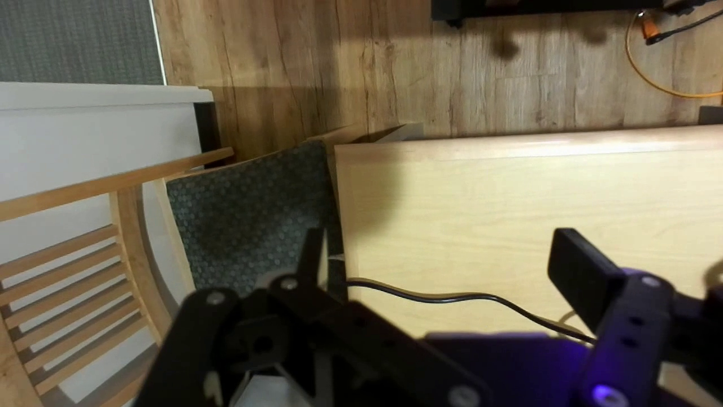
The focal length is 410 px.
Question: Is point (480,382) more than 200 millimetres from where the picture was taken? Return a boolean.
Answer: False

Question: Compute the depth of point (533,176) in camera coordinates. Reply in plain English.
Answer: Estimated at 537 millimetres.

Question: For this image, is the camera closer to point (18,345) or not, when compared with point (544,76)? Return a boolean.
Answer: True

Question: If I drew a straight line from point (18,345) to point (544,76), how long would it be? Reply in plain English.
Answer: Estimated: 1362 millimetres.

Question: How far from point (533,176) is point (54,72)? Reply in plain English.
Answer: roughly 1733 millimetres

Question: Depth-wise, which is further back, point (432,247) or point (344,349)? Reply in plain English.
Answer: Point (432,247) sits farther back.

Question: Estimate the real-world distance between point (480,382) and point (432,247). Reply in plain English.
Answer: approx 513 millimetres

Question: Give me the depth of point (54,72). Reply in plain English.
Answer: 1521 millimetres or so.

